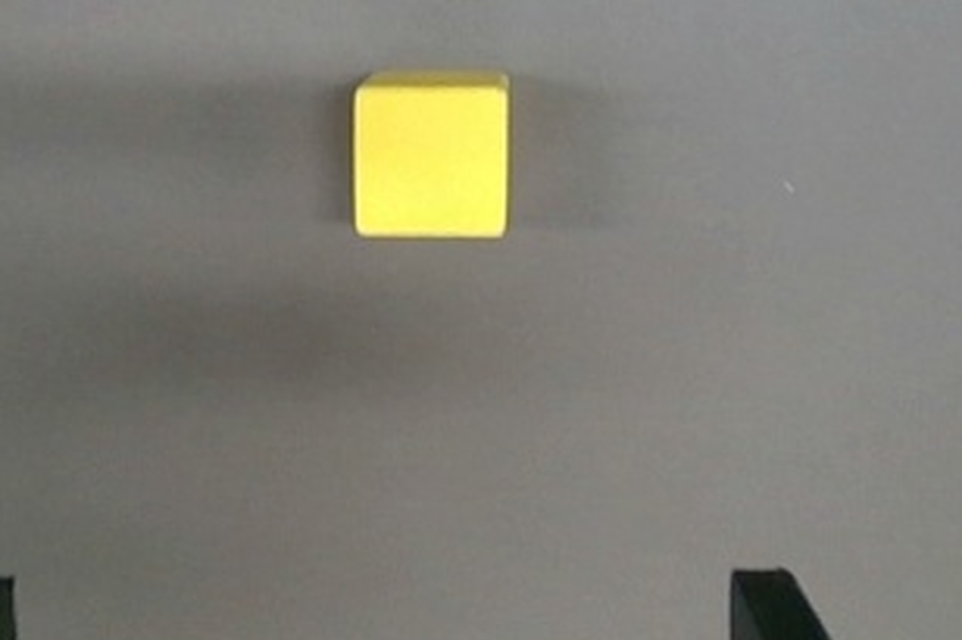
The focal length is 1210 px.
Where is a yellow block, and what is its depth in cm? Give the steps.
Position in the image: (429, 126)
Edges: (431, 73), (431, 235)
Apparent size = 235 - 73 = 162 px
Physical size ≈ 5.6 cm
Depth = focal length · physical size / apparent size = 1210 · 5.6 / 162 = 41.8 cm
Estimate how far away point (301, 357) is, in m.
0.461
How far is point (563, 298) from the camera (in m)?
0.452
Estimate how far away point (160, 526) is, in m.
0.477
